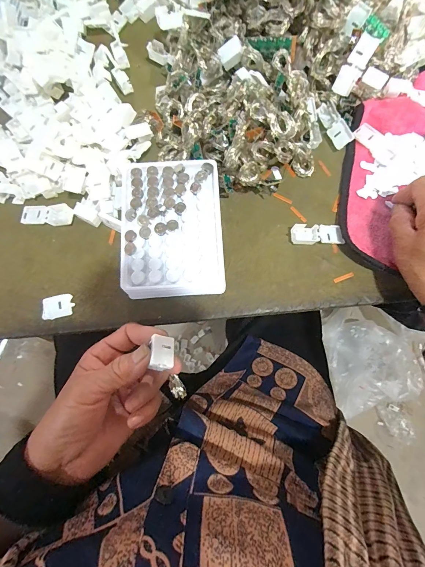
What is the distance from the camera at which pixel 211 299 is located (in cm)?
28.7

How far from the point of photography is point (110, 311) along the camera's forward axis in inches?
11.06

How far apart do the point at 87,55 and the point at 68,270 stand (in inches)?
10.55

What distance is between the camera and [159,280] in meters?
0.266

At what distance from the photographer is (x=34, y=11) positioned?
36.5 cm

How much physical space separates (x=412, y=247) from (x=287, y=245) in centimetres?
10.8

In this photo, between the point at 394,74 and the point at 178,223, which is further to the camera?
the point at 394,74

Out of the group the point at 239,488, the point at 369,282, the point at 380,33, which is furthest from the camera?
the point at 380,33

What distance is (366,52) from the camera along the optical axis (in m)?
0.301

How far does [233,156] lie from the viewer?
0.275 m

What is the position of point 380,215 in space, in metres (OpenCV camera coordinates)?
(0.178, -0.072, 0.306)

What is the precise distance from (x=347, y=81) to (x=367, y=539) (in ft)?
1.375

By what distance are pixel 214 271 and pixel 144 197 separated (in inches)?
3.96

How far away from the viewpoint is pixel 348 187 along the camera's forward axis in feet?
1.027

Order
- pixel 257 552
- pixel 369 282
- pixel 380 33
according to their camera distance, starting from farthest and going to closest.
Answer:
pixel 380 33
pixel 369 282
pixel 257 552

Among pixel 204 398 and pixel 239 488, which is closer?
pixel 239 488

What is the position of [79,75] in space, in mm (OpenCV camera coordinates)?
(-150, -234, 325)

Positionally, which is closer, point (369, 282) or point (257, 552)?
point (257, 552)

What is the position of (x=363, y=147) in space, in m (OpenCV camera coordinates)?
(0.169, -0.151, 0.321)

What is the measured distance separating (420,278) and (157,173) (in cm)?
25.8

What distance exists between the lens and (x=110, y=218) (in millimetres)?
289

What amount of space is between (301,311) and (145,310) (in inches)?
6.05

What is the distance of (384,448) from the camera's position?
0.885 m
